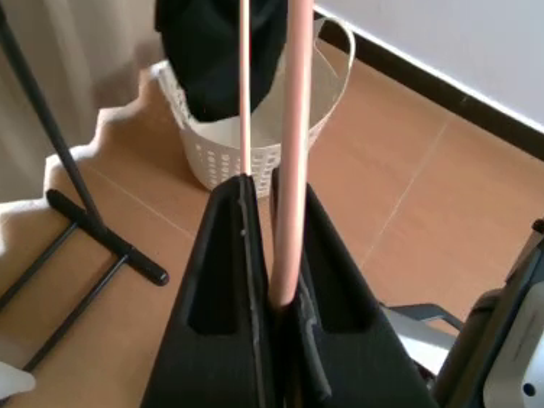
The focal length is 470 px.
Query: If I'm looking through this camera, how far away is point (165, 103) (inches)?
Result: 56.3in
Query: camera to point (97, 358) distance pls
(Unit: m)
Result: 1.085m
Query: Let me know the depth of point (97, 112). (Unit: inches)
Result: 51.2in
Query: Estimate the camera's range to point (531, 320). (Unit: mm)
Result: 337mm
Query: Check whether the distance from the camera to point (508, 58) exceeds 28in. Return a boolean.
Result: True
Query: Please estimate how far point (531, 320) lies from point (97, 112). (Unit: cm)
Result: 121.9cm
